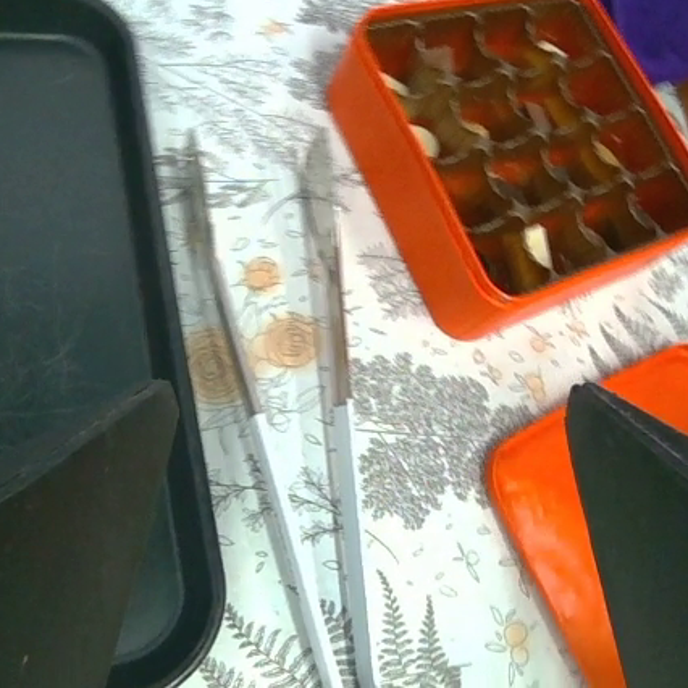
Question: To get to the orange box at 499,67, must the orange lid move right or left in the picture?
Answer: Left

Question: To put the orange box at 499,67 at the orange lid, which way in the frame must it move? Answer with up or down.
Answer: Down

